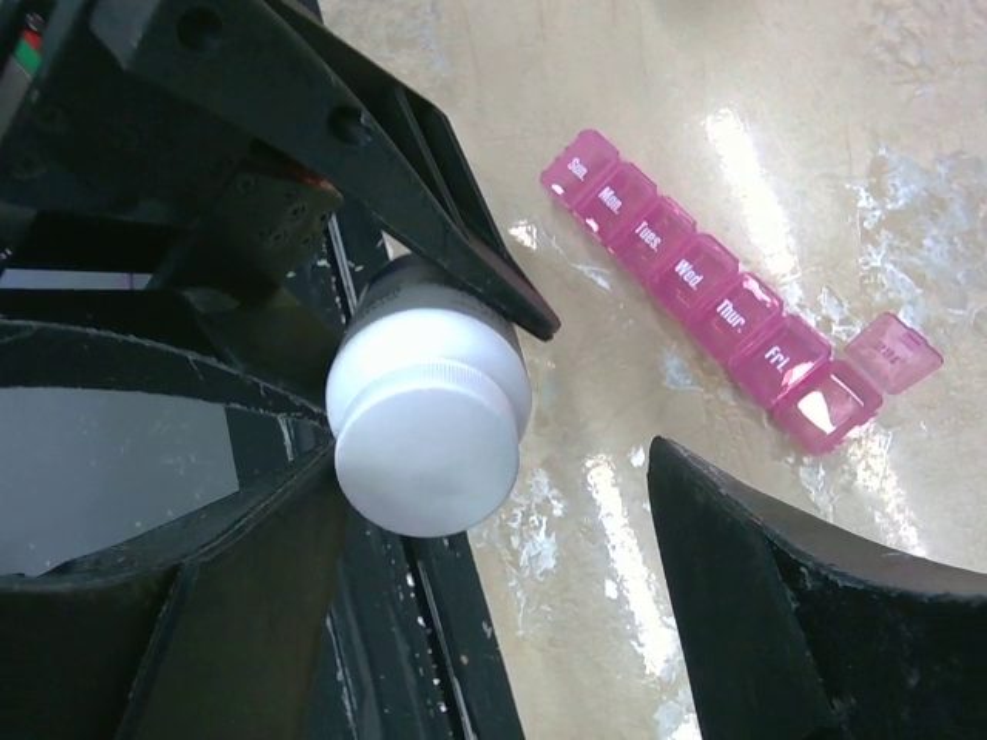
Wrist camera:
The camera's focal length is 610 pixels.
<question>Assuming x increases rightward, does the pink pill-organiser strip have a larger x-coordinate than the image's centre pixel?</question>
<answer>yes</answer>
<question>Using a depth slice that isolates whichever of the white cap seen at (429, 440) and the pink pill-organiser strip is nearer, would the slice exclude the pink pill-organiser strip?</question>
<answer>yes</answer>
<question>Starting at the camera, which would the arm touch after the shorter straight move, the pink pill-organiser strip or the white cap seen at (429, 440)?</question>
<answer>the white cap</answer>
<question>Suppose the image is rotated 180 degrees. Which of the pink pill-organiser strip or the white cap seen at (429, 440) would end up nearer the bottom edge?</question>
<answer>the pink pill-organiser strip</answer>
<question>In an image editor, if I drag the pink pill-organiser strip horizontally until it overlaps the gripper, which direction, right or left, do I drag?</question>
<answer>left</answer>
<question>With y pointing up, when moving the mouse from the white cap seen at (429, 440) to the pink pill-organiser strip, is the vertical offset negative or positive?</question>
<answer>positive</answer>
